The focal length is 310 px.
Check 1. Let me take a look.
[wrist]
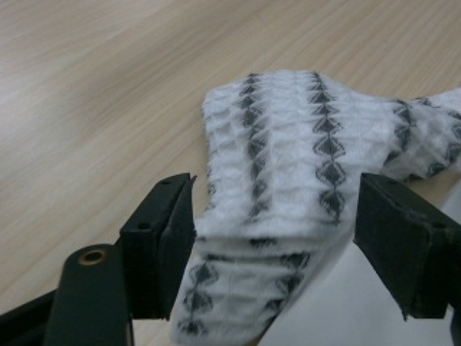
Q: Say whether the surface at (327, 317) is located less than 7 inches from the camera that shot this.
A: Yes
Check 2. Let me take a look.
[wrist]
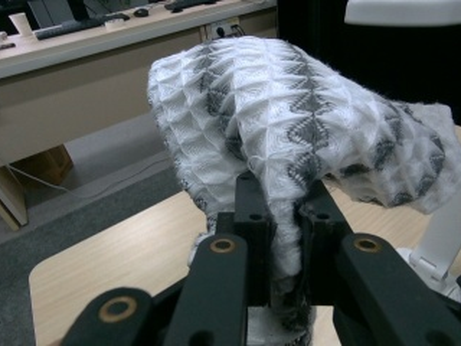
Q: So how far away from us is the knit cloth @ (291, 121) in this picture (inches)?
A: The knit cloth @ (291, 121) sits about 3.5 inches away.
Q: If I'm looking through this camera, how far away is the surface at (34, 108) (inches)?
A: Roughly 55.3 inches from the viewpoint.
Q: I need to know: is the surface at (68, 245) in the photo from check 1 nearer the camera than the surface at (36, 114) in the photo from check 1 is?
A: Yes
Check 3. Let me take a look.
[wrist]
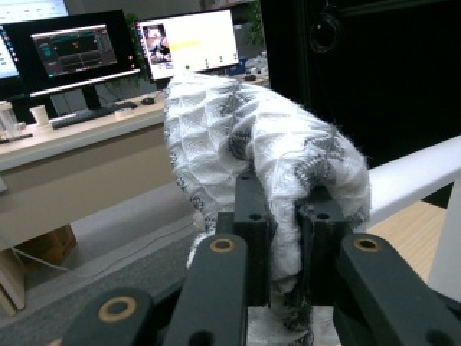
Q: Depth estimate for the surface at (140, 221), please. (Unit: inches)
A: 84.3 inches from the camera.
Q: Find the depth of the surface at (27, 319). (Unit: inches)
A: I'd say 59.2 inches.
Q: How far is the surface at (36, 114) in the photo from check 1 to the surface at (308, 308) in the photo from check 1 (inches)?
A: It's about 7.9 inches.
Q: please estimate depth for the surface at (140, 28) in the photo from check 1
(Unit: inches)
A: Estimated at 9.9 inches.
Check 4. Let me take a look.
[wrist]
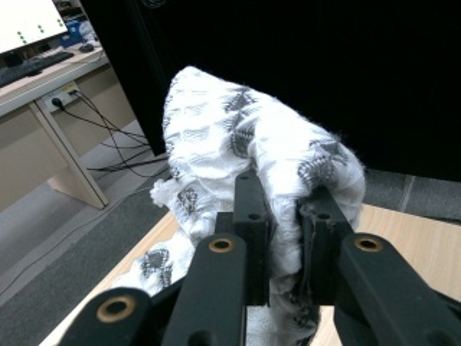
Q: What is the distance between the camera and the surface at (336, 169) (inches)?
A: Around 3.7 inches.
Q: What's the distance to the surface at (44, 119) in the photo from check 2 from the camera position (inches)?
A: 57.0 inches or so.
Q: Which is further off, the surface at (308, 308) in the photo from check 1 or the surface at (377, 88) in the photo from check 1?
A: That's the surface at (377, 88) in the photo from check 1.
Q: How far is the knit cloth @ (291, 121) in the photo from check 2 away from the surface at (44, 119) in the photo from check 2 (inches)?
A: Approximately 63.7 inches.
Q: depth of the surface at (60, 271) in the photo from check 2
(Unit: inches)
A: 18.6 inches from the camera.
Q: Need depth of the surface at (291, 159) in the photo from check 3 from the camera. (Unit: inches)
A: I'd estimate 3.5 inches.
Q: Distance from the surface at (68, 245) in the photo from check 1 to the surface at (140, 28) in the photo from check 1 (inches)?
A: Approximately 6.9 inches.
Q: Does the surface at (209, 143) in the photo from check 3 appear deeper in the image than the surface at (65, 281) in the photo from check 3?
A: No
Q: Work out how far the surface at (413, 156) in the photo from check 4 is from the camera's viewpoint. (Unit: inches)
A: I'd estimate 44.6 inches.
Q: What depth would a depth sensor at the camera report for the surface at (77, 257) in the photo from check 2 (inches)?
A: Around 19.4 inches.
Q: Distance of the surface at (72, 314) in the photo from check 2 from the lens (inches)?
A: 16.2 inches.
